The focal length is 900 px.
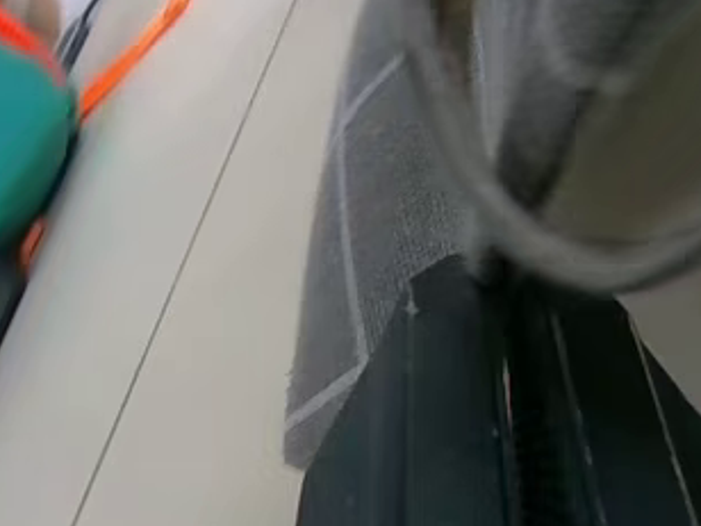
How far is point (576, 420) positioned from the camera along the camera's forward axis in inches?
2.56

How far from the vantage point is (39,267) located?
44.5 cm

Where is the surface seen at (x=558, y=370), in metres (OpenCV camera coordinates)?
(0.016, 0.008, 0.069)

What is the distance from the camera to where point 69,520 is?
10.89 inches

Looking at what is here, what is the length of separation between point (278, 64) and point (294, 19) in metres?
0.021

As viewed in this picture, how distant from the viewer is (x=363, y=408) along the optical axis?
7.0 centimetres

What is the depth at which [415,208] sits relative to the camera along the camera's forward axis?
10.5 cm

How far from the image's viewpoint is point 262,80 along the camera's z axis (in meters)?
0.316

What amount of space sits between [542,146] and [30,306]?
1.274ft

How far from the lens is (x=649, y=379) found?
0.224 feet

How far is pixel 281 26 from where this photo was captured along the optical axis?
1.078ft

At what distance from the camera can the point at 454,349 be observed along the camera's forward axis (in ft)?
0.232

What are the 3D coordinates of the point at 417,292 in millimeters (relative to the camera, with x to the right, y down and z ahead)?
(6, 2, 75)

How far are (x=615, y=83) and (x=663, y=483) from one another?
0.031 metres

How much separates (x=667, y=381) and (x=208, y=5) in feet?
1.297

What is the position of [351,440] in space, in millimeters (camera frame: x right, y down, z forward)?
(0, 13, 68)
